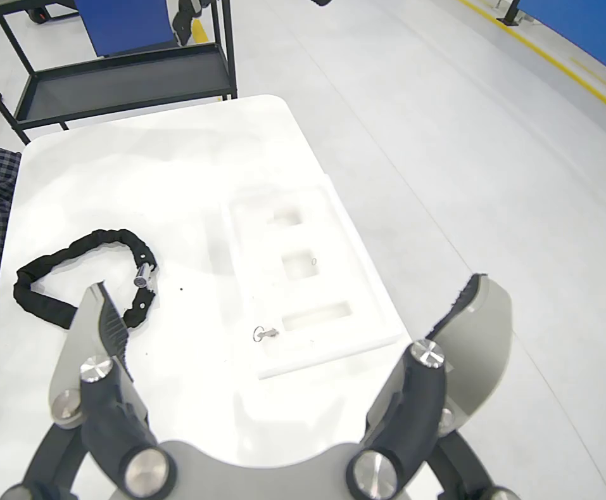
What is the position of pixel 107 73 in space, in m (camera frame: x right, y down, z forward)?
(-0.776, -0.705, 1.124)

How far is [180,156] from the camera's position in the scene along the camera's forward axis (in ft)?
1.996

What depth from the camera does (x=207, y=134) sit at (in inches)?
25.50

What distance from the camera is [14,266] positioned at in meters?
0.448

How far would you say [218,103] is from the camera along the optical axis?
27.84 inches

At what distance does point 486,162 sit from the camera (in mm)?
1641

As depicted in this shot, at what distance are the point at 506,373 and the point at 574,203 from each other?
1.046 meters

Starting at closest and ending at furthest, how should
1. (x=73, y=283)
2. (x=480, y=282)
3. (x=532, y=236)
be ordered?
(x=480, y=282)
(x=73, y=283)
(x=532, y=236)

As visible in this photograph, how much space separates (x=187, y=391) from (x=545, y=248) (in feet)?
5.130

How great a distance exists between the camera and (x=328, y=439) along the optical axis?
369 mm

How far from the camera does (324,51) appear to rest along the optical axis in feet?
7.142

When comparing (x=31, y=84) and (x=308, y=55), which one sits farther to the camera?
(x=308, y=55)

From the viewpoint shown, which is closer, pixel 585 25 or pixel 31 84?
pixel 31 84

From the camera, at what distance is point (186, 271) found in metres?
0.476

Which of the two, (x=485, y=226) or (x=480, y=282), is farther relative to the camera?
(x=485, y=226)

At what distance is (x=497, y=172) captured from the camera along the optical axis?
160.4 centimetres

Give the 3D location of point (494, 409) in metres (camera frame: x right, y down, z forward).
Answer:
(0.610, 0.504, 0.964)

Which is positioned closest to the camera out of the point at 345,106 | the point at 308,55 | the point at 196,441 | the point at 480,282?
the point at 480,282

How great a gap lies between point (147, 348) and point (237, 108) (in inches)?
22.15

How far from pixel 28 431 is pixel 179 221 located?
1.212 feet

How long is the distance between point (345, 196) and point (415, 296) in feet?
1.797

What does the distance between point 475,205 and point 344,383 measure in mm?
1355

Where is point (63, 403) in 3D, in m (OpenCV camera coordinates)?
(-0.065, 0.041, 0.073)
